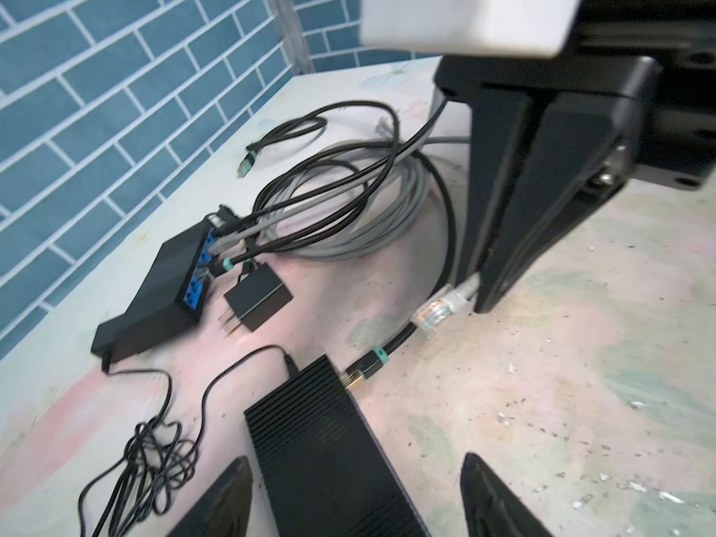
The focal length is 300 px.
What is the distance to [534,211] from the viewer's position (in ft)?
0.359

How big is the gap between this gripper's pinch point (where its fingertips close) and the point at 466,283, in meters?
0.081

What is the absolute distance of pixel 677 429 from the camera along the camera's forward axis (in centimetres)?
15.3

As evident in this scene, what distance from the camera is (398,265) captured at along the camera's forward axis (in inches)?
10.71

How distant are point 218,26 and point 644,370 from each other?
2.334 feet

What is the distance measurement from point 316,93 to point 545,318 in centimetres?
54.7

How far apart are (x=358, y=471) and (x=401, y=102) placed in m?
0.458

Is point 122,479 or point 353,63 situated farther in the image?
point 353,63

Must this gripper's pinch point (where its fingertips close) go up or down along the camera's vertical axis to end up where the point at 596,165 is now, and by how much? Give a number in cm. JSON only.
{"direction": "up", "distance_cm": 8.8}

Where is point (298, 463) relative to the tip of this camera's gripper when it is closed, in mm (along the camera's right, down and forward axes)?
(-32, 48, 76)

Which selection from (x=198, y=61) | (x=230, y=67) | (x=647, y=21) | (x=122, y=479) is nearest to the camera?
(x=647, y=21)

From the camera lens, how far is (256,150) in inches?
19.01

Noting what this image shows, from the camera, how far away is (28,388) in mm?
309

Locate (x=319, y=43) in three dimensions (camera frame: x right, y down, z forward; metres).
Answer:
(-0.083, -0.442, 0.675)

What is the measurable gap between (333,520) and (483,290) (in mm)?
130

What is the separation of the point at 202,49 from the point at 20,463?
22.86 inches

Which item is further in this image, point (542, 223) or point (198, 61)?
point (198, 61)

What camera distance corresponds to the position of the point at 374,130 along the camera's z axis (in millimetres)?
437

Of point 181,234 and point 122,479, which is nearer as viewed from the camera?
point 122,479

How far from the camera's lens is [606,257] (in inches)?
8.83

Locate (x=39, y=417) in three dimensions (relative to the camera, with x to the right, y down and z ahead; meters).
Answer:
(-0.314, 0.137, 0.280)

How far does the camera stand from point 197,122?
0.546m

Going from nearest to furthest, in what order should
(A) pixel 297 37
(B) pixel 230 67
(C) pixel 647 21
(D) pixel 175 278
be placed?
(C) pixel 647 21
(D) pixel 175 278
(B) pixel 230 67
(A) pixel 297 37

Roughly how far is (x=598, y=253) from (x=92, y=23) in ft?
2.050

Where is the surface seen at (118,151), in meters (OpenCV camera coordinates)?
(-0.354, -0.160, 0.454)

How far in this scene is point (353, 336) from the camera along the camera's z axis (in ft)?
0.787

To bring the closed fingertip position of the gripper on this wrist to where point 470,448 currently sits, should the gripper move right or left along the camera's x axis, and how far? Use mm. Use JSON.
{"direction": "right", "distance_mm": 69}
